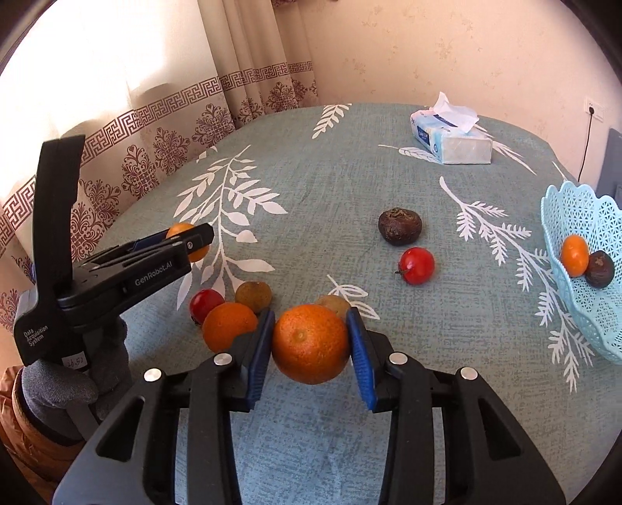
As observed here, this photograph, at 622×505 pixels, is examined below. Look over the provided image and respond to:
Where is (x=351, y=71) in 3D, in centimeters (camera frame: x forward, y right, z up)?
(86.7, 20.1, 85.4)

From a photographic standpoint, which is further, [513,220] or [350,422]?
[513,220]

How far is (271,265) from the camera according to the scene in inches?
8.38

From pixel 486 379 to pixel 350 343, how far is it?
0.335 ft

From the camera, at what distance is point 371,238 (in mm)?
213

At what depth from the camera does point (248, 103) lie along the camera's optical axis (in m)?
0.612

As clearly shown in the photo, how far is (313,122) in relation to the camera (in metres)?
0.461

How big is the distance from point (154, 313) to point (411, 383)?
22.5 cm

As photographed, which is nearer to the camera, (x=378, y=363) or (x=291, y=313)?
(x=378, y=363)

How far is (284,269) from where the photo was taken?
0.680 feet

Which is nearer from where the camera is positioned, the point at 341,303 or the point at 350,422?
the point at 350,422

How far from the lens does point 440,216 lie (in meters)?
0.213

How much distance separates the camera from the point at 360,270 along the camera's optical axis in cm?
19.1

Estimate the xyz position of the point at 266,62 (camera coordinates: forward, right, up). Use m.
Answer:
(0.626, -0.143, 0.666)

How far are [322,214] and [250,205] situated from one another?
9.9cm

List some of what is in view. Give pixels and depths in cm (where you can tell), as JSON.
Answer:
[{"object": "small orange fruit", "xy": [574, 251]}, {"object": "red fruit", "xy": [205, 305]}, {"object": "dark brown fruit", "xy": [600, 269]}, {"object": "tissue box", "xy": [451, 138], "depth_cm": 25.1}, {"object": "light blue lace basket", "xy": [560, 218]}]

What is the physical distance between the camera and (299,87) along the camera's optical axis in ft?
3.054

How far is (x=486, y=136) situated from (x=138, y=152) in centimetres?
60.3
